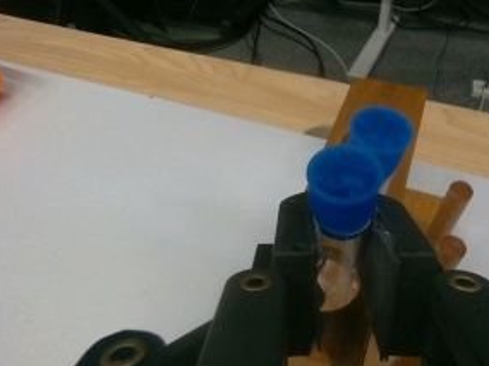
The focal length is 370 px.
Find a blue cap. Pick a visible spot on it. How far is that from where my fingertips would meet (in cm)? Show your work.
Where the fingertips would meet: pixel (330, 227), depth ~ 11.2 cm
Blue cap: pixel (344, 167), depth ~ 7.4 cm
Ahead = object depth - fingertip depth = 7.4 - 11.2 = -3.8 cm
Right of the fingertips ~ 0.0 cm
Down from the fingertips ~ -1.4 cm
Total distance = sqrt(ahead**2 + right**2 + down**2) = sqrt((-3.8)**2 + 0.0**2 + (-1.4)**2) = 4.0 cm
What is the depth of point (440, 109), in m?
0.324
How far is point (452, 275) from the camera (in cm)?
7.3
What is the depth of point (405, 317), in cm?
7.8
